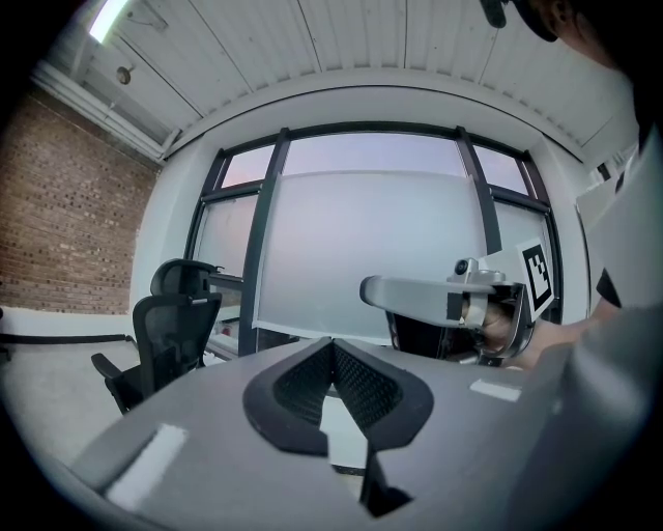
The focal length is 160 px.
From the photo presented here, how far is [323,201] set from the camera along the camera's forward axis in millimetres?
1142

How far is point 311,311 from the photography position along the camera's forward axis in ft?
3.380

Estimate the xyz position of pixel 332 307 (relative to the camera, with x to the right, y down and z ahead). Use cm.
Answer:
(1.3, 28.6, 100.7)

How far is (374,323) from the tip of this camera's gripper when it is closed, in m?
0.929

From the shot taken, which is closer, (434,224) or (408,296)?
(408,296)

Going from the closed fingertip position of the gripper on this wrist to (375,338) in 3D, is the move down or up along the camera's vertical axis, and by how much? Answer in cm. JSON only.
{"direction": "down", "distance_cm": 42.1}

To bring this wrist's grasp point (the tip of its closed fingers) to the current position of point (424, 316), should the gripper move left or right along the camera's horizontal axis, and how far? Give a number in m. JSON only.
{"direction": "right", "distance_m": 0.059}

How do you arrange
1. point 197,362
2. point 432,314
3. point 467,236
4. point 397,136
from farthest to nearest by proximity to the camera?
1. point 397,136
2. point 467,236
3. point 197,362
4. point 432,314

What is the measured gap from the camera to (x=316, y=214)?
1137 millimetres

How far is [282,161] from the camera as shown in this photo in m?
1.276

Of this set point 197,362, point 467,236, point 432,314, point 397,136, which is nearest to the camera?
point 432,314

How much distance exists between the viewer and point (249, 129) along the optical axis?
4.128 ft

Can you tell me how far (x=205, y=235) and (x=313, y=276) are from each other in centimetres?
125.9

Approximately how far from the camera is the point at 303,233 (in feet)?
3.716

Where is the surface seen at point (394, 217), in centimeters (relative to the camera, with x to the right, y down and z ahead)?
(44.4, -32.4, 101.7)

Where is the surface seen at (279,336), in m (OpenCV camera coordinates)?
(-0.381, 0.545, 1.086)

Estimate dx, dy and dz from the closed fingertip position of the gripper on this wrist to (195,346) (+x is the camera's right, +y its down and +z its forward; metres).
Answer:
(-0.724, 0.388, 0.513)

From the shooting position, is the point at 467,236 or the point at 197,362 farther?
the point at 467,236

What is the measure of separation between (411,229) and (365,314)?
0.647 meters

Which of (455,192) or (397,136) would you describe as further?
(397,136)

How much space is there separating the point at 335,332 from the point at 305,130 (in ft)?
6.047

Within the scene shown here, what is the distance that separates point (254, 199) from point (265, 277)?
0.710 m

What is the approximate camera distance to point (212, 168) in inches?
55.77

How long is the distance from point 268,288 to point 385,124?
1804 millimetres

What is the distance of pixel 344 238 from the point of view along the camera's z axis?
1.064m

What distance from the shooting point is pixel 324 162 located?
1.227 metres

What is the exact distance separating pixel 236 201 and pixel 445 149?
199.7cm
